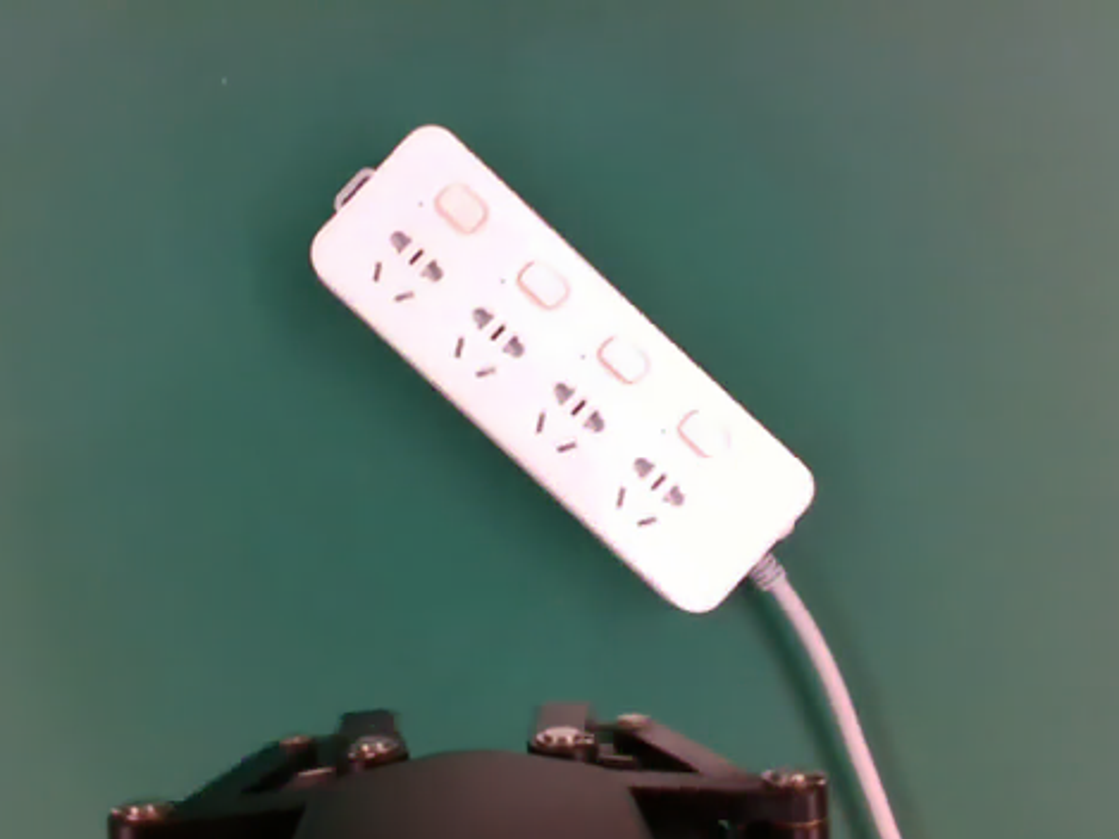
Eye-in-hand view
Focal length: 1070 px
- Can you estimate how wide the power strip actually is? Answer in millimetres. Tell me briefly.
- Best guess: 72 millimeters.
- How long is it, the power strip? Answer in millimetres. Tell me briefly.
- About 211 millimeters, I think.
